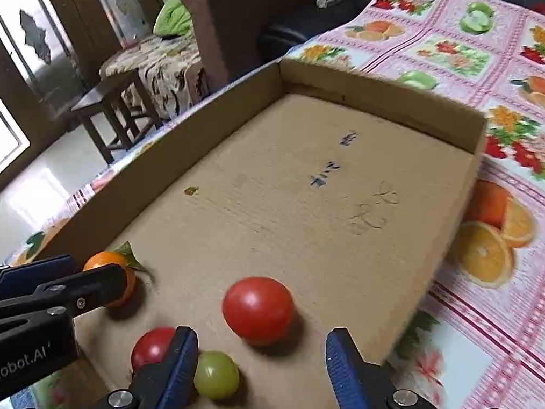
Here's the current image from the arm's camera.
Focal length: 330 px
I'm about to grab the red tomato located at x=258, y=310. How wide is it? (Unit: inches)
Probably around 1.3 in.
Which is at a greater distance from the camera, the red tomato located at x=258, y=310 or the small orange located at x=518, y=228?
Probably the small orange.
